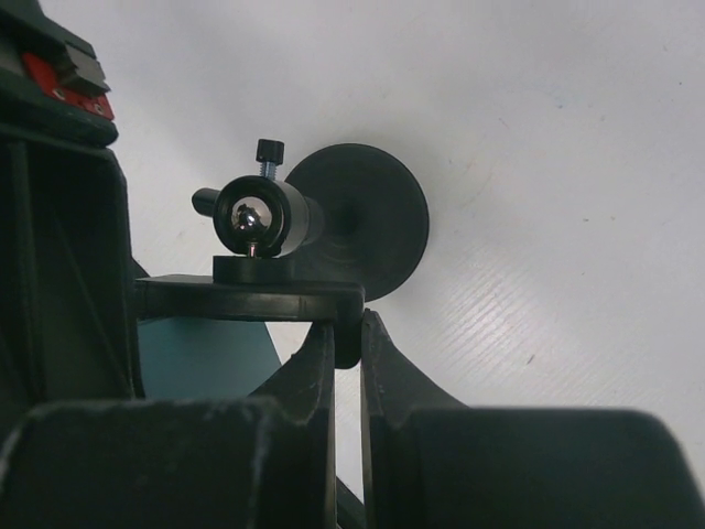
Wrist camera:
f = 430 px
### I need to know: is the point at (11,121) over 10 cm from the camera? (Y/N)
N

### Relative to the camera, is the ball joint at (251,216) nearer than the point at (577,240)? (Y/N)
Y

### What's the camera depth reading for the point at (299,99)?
Roughly 31.6 cm from the viewpoint.

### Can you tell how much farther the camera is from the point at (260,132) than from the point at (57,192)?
Looks like 23.8 cm.

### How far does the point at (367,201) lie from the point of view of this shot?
It's roughly 30.7 cm from the lens.

